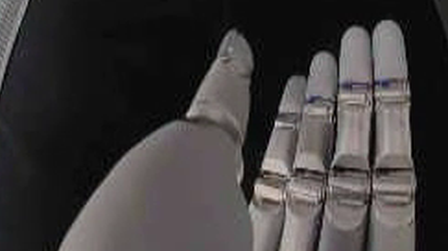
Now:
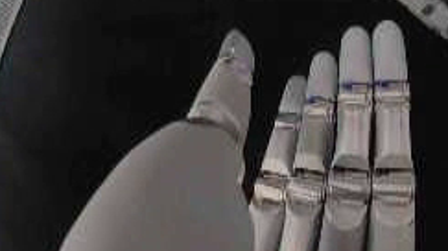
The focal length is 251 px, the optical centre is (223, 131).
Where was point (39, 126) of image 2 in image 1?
[46, 129]
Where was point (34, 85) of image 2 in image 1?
[39, 89]
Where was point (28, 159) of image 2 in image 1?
[35, 162]
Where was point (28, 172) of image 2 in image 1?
[36, 174]
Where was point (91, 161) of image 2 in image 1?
[98, 162]
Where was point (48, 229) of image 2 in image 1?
[57, 230]
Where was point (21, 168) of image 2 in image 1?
[28, 171]
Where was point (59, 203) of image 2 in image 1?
[68, 204]
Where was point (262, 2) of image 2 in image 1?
[264, 4]
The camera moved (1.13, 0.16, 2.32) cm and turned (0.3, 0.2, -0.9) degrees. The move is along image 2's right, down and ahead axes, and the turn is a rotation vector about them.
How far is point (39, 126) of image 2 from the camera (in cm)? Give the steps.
In image 1: (46, 129)
Lens distortion: too large to triangulate
Depth ≈ 85.6 cm
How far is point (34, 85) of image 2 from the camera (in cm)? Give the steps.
In image 1: (39, 89)
Lens distortion: too large to triangulate
Depth ≈ 93.2 cm
